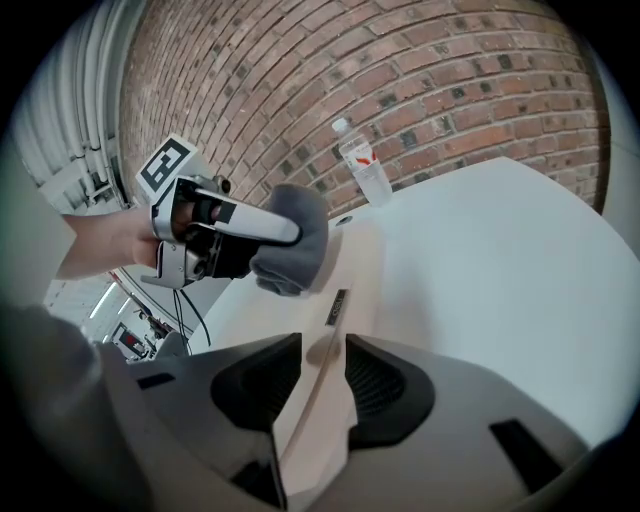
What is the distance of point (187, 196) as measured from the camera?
0.358 ft

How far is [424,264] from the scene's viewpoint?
178 millimetres

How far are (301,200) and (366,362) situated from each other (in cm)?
15.2

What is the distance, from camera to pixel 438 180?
289mm

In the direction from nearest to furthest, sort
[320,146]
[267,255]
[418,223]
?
[267,255] → [418,223] → [320,146]

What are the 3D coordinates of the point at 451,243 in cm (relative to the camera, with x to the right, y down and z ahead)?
(17.6, -2.2, 16.8)

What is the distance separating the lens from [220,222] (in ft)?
0.379

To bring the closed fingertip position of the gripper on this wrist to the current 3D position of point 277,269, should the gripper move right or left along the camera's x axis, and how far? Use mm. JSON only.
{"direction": "left", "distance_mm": 36}

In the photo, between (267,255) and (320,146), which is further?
(320,146)

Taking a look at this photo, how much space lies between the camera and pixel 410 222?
0.829ft

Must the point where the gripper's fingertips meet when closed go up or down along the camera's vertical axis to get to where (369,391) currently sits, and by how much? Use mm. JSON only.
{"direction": "down", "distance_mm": 22}

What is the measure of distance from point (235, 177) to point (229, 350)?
0.683 meters

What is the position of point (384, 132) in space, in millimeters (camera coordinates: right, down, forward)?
(159, -325, 301)

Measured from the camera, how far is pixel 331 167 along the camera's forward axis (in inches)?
16.28

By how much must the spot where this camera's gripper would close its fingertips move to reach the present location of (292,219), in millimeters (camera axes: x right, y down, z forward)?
(-23, -95, 45)

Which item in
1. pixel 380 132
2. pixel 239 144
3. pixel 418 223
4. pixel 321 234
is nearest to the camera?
pixel 321 234

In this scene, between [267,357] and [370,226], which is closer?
[267,357]

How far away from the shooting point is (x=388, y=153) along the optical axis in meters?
0.335

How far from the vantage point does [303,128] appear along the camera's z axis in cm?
35.1

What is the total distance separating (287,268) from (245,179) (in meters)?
0.579

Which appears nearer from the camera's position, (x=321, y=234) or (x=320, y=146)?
(x=321, y=234)

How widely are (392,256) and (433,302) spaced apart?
102 mm

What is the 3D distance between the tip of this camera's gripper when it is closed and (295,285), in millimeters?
59

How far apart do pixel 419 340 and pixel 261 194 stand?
650 millimetres

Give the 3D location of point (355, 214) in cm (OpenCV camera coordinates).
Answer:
(9.8, -13.3, 42.6)

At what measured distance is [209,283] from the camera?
974mm

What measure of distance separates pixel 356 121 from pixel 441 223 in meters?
0.332
